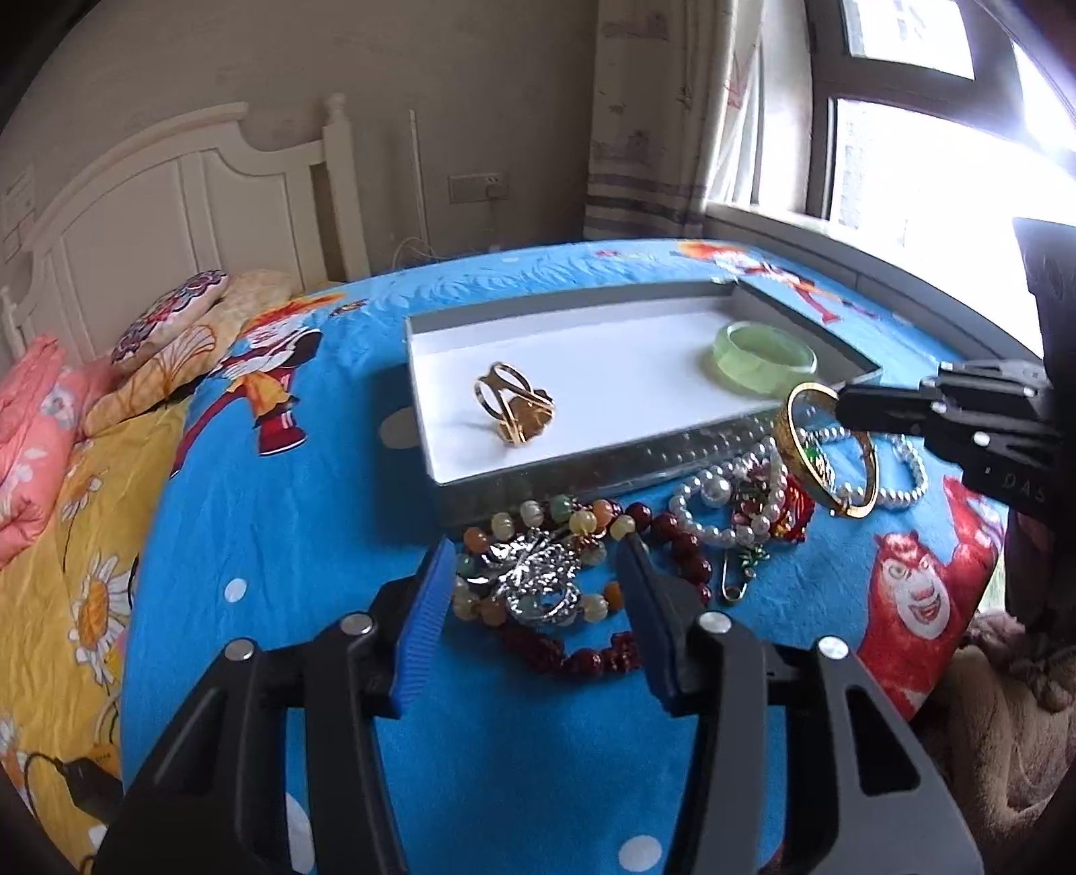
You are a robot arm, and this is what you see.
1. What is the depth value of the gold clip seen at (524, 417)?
around 201 mm
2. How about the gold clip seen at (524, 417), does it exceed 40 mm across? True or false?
false
